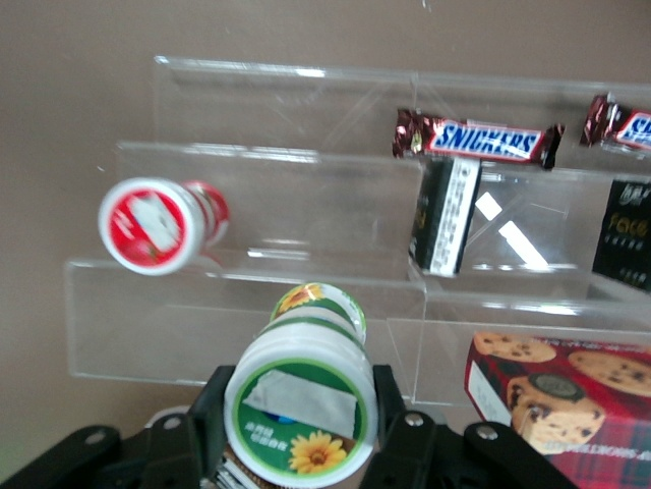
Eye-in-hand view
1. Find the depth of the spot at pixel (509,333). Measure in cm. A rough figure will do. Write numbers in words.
twenty-six centimetres
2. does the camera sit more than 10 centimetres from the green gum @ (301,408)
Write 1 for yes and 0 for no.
1
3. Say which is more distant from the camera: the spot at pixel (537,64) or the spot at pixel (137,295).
the spot at pixel (537,64)
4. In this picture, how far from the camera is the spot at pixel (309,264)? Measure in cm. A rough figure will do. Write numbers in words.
thirty-seven centimetres
